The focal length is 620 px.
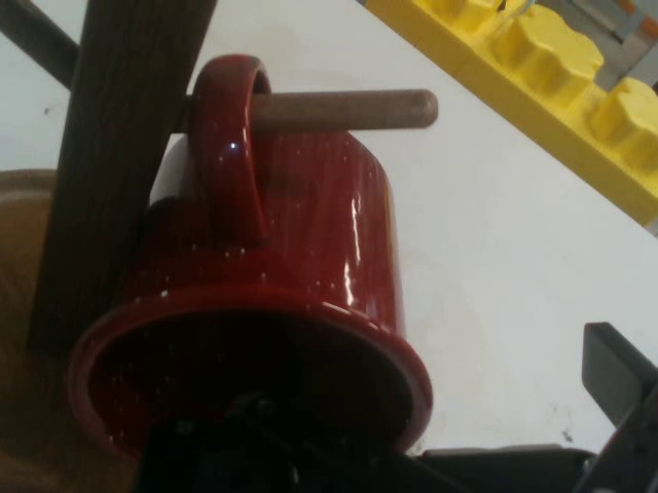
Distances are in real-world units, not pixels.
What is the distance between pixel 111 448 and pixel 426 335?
186mm

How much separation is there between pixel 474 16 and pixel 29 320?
0.675 meters

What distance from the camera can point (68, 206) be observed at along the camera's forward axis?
166 millimetres

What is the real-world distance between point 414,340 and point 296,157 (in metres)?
0.176

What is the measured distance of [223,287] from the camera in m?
0.144

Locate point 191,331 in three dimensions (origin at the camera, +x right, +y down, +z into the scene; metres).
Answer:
(-0.047, 0.029, 0.212)

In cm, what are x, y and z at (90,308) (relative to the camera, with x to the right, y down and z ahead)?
(-7.7, 2.0, 20.2)

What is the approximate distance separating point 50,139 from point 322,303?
21.4cm

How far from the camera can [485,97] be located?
2.499ft

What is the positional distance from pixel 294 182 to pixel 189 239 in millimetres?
33

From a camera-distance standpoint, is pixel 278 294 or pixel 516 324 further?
pixel 516 324

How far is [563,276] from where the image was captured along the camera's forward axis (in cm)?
41.3

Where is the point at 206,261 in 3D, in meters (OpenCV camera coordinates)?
(-0.030, 0.004, 0.150)

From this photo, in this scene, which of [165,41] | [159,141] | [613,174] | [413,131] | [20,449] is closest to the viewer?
[165,41]

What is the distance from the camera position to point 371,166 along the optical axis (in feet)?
0.655

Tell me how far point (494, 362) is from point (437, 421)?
0.058m

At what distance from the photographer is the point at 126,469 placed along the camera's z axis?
221mm

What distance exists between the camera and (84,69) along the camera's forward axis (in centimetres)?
13.4

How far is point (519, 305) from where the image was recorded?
37.8 cm

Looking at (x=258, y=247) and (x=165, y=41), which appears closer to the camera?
(x=165, y=41)

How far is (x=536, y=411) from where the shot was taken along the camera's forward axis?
1.096 feet

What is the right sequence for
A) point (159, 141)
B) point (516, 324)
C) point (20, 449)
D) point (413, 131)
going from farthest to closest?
point (413, 131) → point (516, 324) → point (20, 449) → point (159, 141)

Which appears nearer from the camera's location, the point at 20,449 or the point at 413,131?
the point at 20,449
